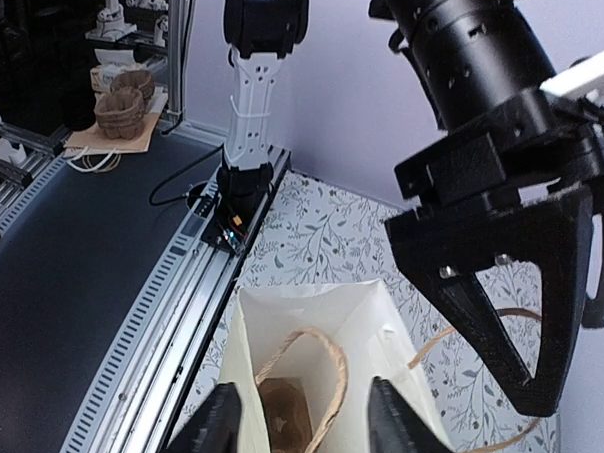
Question: Check whether the distance from the camera to the spot at [158, 208] exceeds 10 in.
Answer: yes

Question: Check whether the distance from the camera to the spot at [441, 4] exceeds 8.7 in.
Answer: no

Question: Check whether the distance from the camera to the spot at [470, 298] exceeds 7 in.
Answer: no

